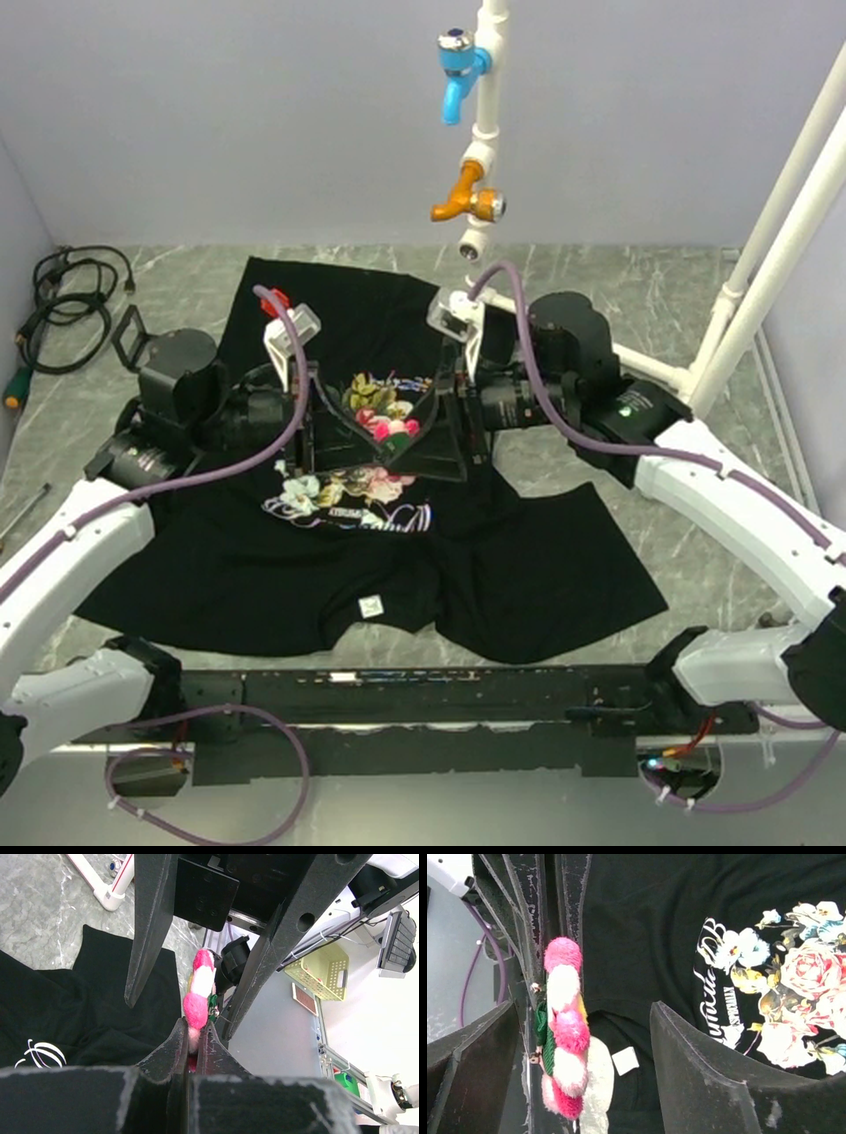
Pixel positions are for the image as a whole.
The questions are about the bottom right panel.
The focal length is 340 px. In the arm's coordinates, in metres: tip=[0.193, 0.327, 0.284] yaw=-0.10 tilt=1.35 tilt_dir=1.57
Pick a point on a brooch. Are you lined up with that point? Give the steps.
Brooch: pixel (566, 1027)
Spot straight below the gripper: (697, 1084)
Error right in the image ≈ 0.025 m (measured in the arm's xy plane; from this camera angle, the point appears left of the landing spot)
Error up in the image ≈ -0.026 m (measured in the arm's xy plane; from this camera angle, the point appears above the landing spot)
Image right, in the arm's axes = (cos(yaw), sin(yaw)) = (cos(-0.10), sin(-0.10)) = (0.995, -0.100)
Image up, in the arm's axes = (-sin(yaw), cos(yaw)) = (0.100, 0.995)
Move = error right × image right + error up × image up = 0.025 × (0.995, -0.100) + (-0.026) × (0.100, 0.995) = (0.022, -0.028) m
Target = tip + move = (0.193, 0.327) + (0.022, -0.028) = (0.215, 0.299) m
Length of the move = √(0.022² + (-0.028)²) = 0.036 m
Lined up (within 0.02 m)? 0.036 ≥ 0.02, so no
